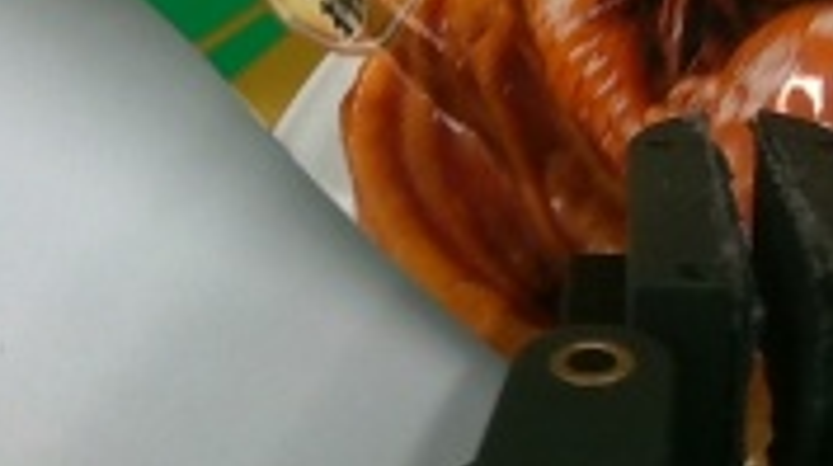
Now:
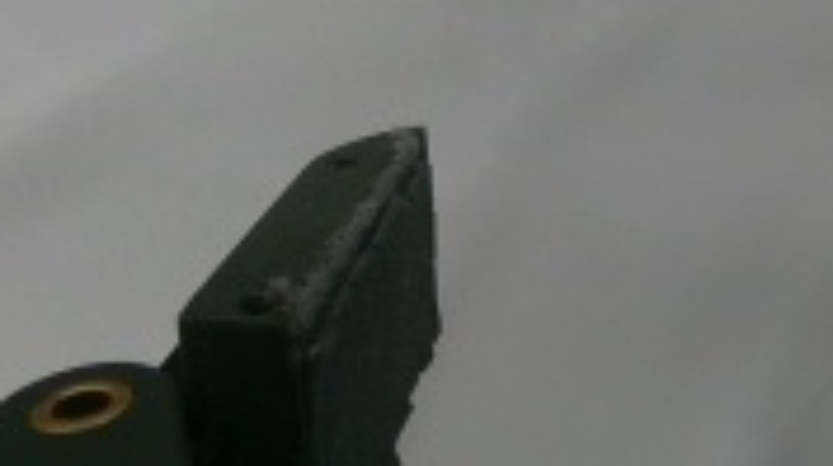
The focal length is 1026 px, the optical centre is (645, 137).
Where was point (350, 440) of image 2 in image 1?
on the gripper
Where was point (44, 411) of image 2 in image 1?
on the gripper
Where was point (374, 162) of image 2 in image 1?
on the gripper
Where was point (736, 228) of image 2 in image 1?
out of view
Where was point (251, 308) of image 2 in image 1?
on the gripper
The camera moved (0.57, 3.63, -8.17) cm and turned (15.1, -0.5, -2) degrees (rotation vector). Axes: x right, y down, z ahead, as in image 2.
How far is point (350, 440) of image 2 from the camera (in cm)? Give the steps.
Match in image 1: it moves with the camera, so can't triangulate
Estimated depth ≈ 7.7 cm
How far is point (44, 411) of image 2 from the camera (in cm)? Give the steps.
Match in image 1: it moves with the camera, so can't triangulate
Estimated depth ≈ 6.8 cm
